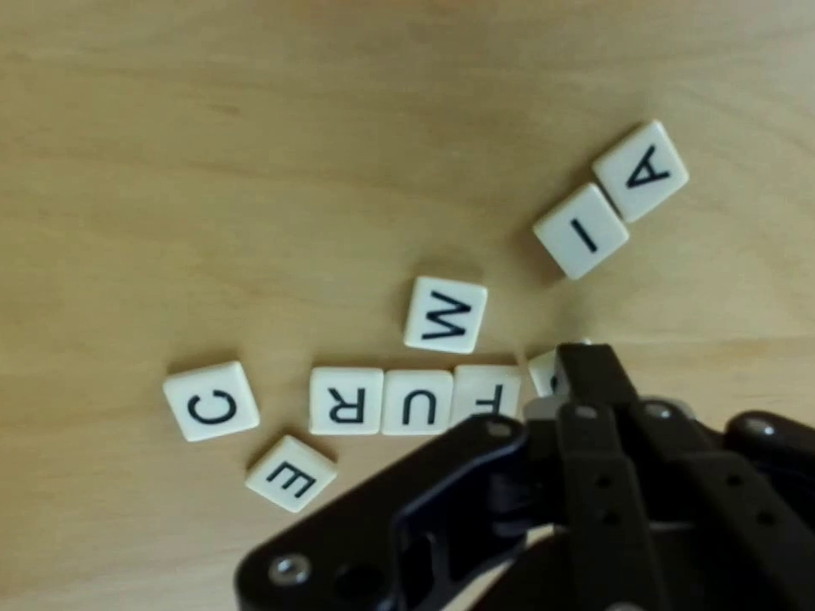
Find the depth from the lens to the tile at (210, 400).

156 mm

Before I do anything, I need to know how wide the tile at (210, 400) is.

20 mm

